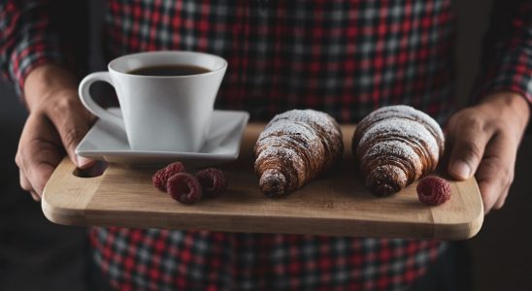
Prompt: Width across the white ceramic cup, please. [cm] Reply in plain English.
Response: 10.2 centimetres

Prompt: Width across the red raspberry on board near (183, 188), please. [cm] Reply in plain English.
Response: 2.5 centimetres

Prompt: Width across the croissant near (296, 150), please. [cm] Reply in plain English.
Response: 7.2 centimetres

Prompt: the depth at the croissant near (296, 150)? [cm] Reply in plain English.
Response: The camera is 67.9 centimetres from the croissant near (296, 150).

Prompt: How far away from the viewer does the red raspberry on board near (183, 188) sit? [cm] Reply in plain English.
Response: 65.8 centimetres, roughly.

